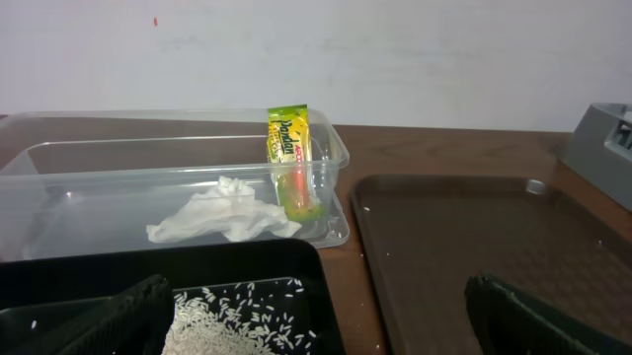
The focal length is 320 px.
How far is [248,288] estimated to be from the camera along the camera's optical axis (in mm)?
283

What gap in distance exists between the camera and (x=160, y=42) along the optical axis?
1.678ft

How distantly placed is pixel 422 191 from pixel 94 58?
0.553m

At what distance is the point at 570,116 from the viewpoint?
642 mm

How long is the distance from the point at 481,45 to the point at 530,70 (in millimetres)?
115

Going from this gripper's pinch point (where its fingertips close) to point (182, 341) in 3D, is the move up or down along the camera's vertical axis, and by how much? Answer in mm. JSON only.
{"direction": "down", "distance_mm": 89}

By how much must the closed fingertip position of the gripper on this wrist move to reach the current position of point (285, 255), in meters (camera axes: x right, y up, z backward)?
(-0.028, -0.036, -0.192)

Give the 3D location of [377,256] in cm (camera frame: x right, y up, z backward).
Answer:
(6.1, -8.0, -32.6)

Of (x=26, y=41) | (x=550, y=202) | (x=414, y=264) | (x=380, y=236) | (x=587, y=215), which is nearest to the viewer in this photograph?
(x=414, y=264)

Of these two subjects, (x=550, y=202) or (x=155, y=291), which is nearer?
(x=155, y=291)

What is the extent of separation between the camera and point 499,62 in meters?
0.573

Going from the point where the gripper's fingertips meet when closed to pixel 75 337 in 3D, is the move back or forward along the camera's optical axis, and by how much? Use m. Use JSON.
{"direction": "back", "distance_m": 0.036}

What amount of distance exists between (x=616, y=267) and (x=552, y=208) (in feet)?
0.334

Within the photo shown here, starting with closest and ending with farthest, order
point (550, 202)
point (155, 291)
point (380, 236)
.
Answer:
point (155, 291), point (380, 236), point (550, 202)

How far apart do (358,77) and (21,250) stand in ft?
1.660

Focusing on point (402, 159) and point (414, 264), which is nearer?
point (414, 264)

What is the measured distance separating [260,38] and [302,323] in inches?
17.39

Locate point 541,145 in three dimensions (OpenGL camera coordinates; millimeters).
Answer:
(417, 61, -594)

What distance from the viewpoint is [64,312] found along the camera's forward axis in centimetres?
25.3

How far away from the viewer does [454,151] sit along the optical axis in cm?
54.9

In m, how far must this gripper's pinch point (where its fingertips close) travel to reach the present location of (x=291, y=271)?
0.207

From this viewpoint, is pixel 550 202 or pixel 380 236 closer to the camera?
pixel 380 236

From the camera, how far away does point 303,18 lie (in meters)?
0.510

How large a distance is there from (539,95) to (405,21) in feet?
1.027

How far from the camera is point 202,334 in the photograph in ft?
0.799

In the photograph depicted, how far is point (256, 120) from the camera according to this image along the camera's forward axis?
592 mm

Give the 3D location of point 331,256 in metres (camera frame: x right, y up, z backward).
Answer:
(0.013, -0.080, -0.325)
